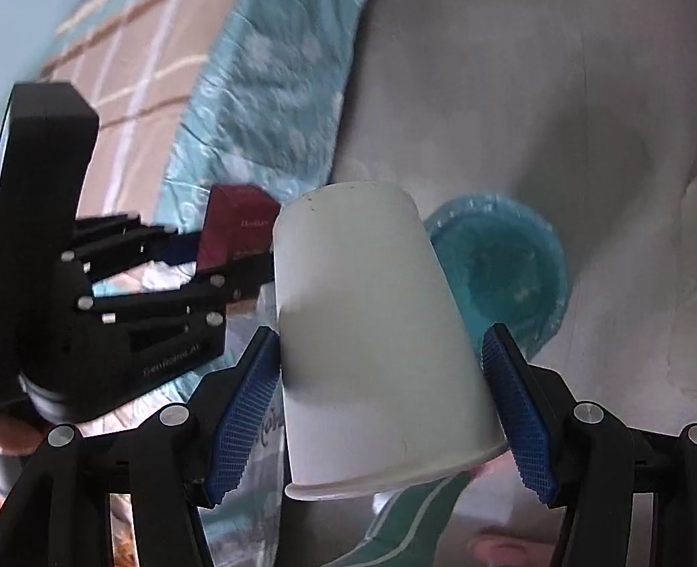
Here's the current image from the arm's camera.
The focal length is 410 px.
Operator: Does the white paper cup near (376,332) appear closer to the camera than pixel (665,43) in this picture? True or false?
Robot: True
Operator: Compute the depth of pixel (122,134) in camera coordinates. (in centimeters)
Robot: 69.9 centimeters
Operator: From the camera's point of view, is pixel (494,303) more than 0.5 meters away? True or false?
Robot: True
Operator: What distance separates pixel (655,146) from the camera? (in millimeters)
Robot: 586 millimeters
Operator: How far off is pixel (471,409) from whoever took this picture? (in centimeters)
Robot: 9.7 centimeters
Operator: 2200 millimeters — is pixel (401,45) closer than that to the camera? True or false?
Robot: True
